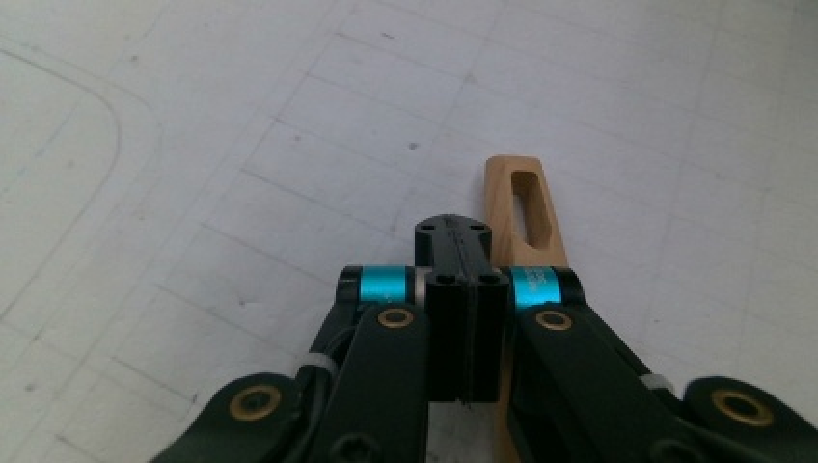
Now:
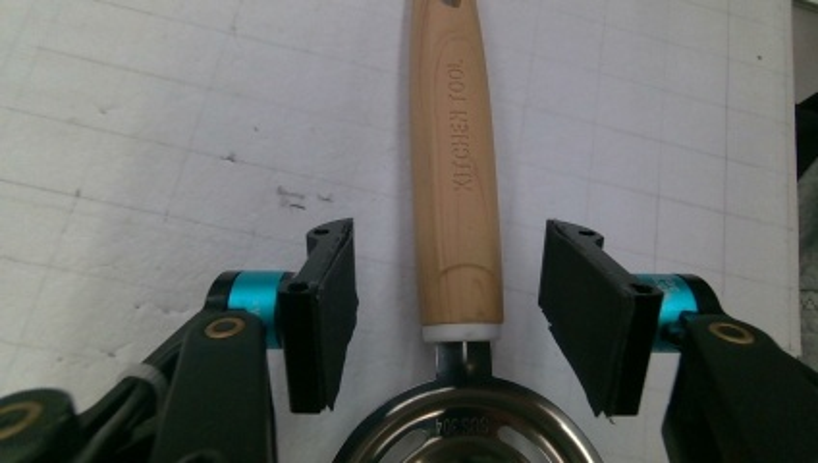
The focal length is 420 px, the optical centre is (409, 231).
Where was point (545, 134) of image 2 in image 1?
hidden
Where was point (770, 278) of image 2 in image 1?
out of view
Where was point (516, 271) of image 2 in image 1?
out of view
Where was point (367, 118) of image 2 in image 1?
hidden
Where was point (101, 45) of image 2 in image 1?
[258, 228]
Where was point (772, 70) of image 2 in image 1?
out of view
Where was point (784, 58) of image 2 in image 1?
out of view
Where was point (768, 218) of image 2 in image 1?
out of view
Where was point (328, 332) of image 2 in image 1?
on the gripper
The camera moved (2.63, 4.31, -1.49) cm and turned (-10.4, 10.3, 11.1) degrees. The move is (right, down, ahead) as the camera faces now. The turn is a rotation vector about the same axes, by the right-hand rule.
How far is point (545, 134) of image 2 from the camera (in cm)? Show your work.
Match in image 1: hidden, so can't triangulate
Estimated depth ~ 13.3 cm
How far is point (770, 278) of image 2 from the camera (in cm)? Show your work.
Match in image 1: out of view, so can't triangulate
Estimated depth ~ 13.3 cm
